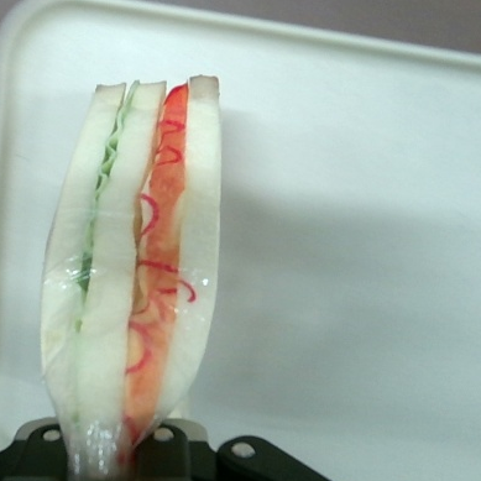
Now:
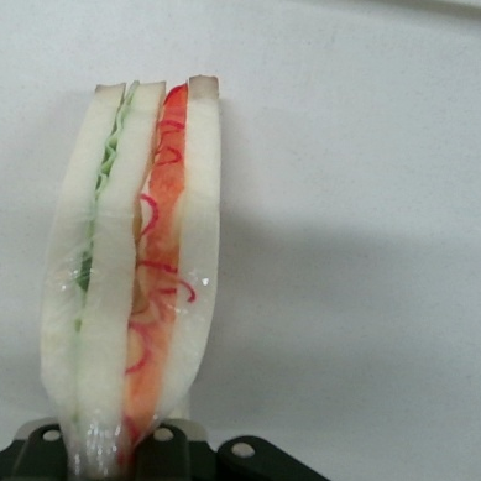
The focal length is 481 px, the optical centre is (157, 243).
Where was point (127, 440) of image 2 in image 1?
moved
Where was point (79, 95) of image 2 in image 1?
[269, 162]
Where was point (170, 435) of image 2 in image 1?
on the gripper
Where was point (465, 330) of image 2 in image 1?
out of view
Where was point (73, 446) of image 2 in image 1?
on the gripper
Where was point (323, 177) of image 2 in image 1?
out of view
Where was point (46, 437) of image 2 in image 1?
on the gripper
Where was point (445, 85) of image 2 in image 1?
out of view
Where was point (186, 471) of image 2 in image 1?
on the gripper
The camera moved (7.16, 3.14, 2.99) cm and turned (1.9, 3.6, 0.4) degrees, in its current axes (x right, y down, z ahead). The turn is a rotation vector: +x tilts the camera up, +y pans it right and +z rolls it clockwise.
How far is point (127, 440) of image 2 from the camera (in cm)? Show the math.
Match in image 1: it moved, so can't triangulate
Estimated depth ≈ 11.5 cm
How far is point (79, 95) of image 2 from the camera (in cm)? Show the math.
Match in image 1: (269, 162)
Lens distortion: small
With the camera's turn undone = (269, 162) rotated by (-1.9, -3.6, -0.4) degrees = (237, 179)
Shift in x = 237 - 79 = 158 px
Pixels from centre = 237 - 157 = 80 px
Depth = (focal length · move right - pixels from centre · move ahead) / shift = (481 · 7.16 - 80 · 2.99) / 158 = (3443.96 - 239.2) / 158 = 3204.76 / 158 = 20.3 cm
